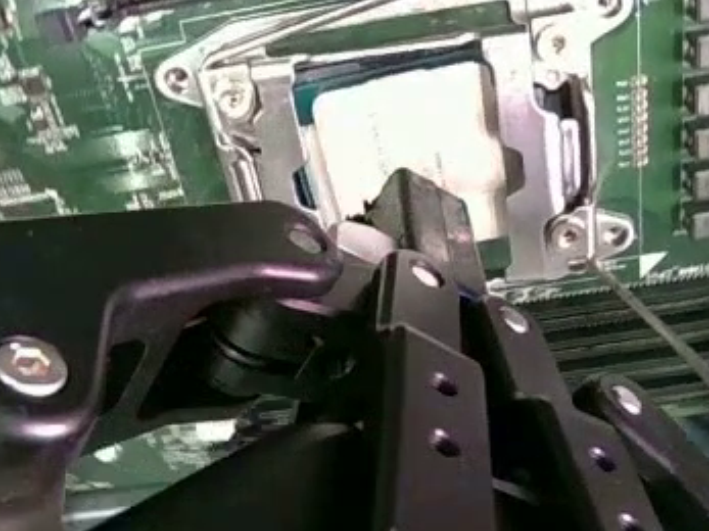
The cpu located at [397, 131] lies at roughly 0.177 metres from the camera.
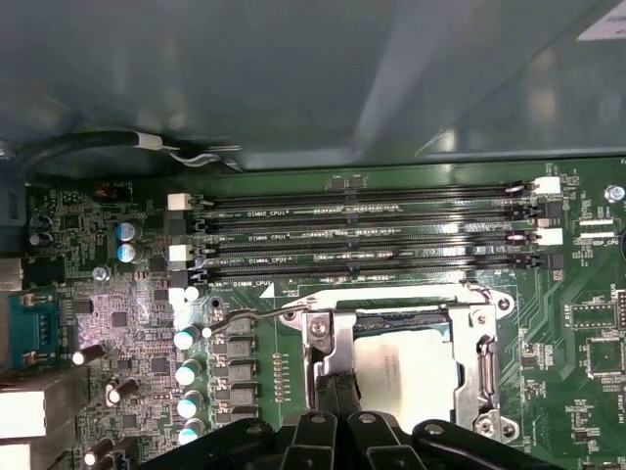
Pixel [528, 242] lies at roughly 0.161 metres from the camera.
